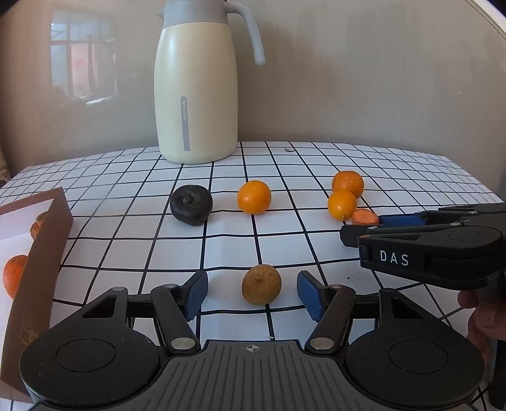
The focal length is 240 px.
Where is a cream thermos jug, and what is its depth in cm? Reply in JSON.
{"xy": [195, 67], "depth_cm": 26.4}
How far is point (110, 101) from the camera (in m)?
0.378
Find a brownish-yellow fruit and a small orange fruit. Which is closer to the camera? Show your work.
Brownish-yellow fruit: pixel (261, 287), depth ≈ 14.5 cm
Small orange fruit: pixel (253, 196), depth ≈ 22.7 cm
Comparison: 14.5 < 22.7
Closer: brownish-yellow fruit
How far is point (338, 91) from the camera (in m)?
0.413
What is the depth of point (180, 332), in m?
0.066
